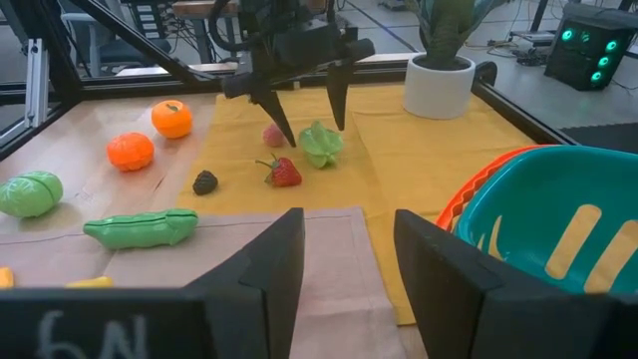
**Question:** In standard image coordinates, is the x value of the dark berry less than half the image width?
A. yes B. no
**Answer:** A

**Question:** Moving the dark berry away from the photo's centre by pulling: which side is the puller on, right or left?
A. right B. left
**Answer:** B

